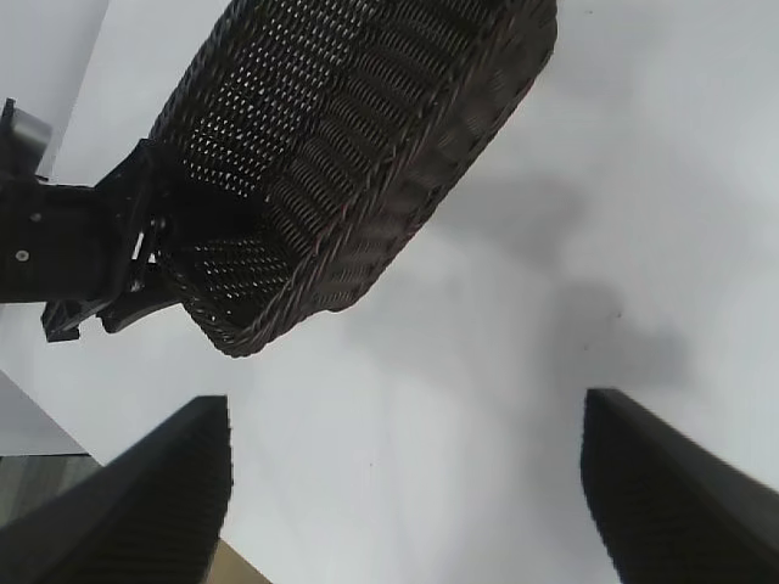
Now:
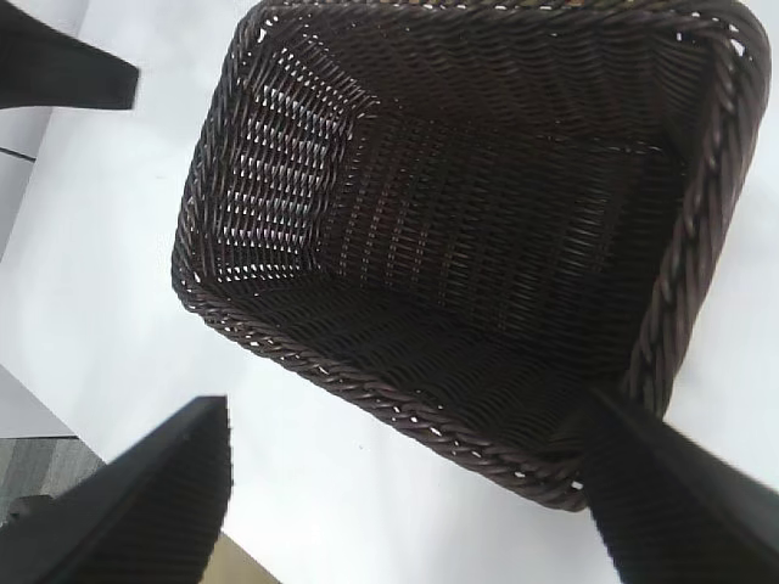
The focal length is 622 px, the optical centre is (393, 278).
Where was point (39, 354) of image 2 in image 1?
[50, 372]
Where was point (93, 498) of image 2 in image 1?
on the gripper
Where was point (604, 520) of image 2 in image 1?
on the gripper
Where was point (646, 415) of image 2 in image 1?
on the gripper
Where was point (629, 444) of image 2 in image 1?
on the gripper
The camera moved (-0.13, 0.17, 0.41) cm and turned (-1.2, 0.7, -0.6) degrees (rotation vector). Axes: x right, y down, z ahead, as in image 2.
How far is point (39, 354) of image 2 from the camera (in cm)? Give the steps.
Same point in image 1: (50, 372)
Lens distortion: small
Corrected for the turn = (50, 372) rotated by (1.2, -0.7, 0.6) degrees = (40, 356)
Disparity in y = 356 - 354 = 2 px, too small to triangulate
Depth ~ 58.9 cm
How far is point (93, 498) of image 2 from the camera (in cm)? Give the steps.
Same point in image 1: it moves with the camera, so can't triangulate
Depth ~ 8.3 cm
